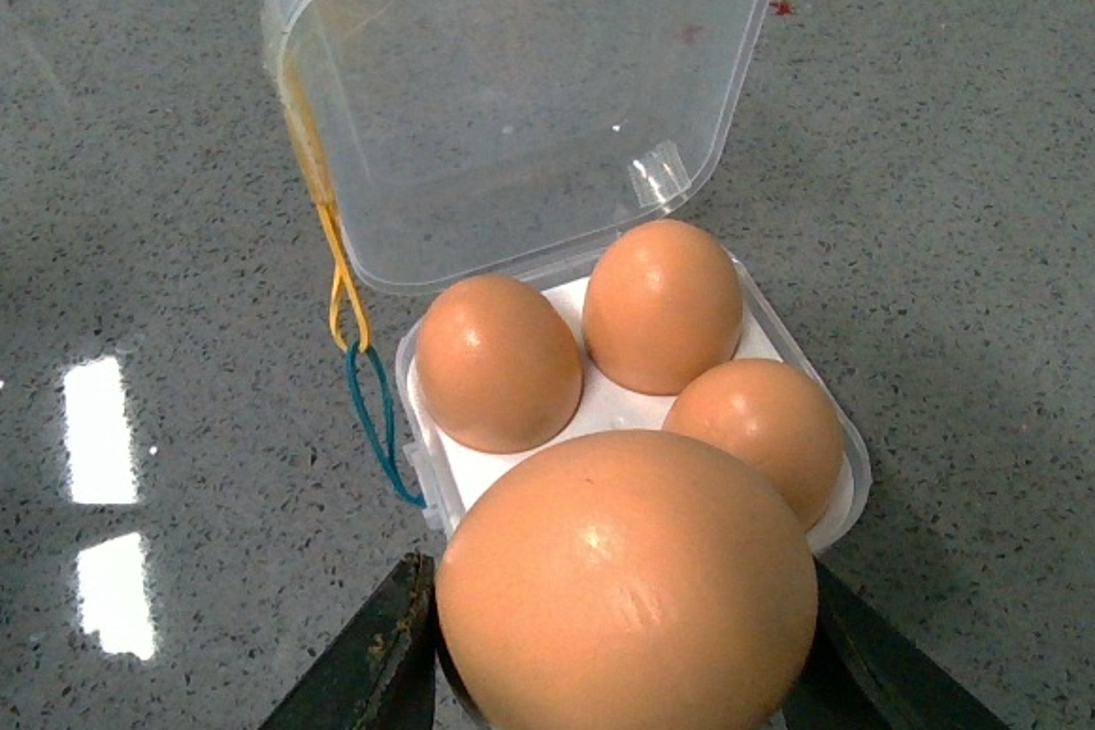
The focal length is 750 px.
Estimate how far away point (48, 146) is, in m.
0.32
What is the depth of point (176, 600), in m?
0.21
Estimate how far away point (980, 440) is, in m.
0.22
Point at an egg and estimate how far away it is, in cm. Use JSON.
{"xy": [626, 606], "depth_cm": 7.3}
